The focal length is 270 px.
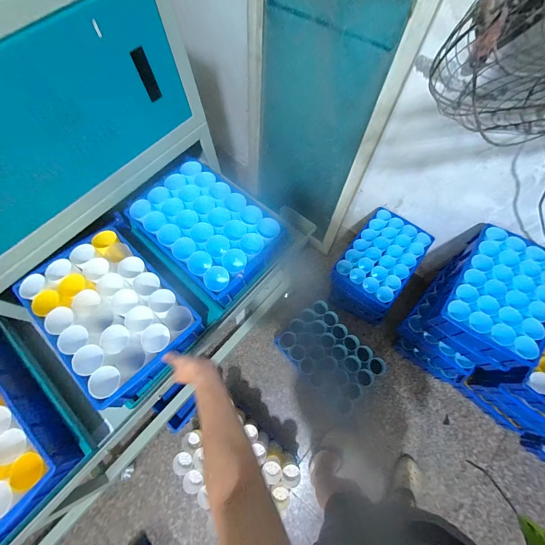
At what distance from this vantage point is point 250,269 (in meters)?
0.724

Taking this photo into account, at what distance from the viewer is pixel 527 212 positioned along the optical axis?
0.820m

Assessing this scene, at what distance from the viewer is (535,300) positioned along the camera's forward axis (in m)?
0.793

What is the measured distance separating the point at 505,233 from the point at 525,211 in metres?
0.080

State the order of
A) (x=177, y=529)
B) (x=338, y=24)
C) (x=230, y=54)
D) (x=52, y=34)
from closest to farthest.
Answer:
(x=52, y=34)
(x=338, y=24)
(x=177, y=529)
(x=230, y=54)

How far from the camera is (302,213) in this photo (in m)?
1.353

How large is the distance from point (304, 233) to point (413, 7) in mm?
886

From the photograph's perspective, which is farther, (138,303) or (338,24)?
(338,24)

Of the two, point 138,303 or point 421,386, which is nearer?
point 138,303

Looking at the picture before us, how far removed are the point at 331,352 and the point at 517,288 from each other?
621 millimetres

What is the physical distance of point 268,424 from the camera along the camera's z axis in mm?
1165

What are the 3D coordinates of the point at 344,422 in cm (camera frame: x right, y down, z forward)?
(27.9, 58.6, 104.0)

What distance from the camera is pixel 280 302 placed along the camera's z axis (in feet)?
4.353

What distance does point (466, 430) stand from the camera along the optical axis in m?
1.144

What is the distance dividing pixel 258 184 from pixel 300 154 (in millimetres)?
289

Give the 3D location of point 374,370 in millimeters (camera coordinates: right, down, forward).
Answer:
(403, 388, 1053)

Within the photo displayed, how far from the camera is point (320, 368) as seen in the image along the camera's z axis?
107.0cm

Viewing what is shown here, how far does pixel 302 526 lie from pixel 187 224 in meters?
1.247

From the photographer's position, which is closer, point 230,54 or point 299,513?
point 299,513

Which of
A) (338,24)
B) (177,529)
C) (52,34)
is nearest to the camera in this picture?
(52,34)

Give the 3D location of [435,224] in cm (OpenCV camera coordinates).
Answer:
(64.6, -19.1, 105.9)

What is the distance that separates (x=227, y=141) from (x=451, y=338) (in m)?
1.509

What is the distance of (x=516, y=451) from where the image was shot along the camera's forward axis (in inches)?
43.66
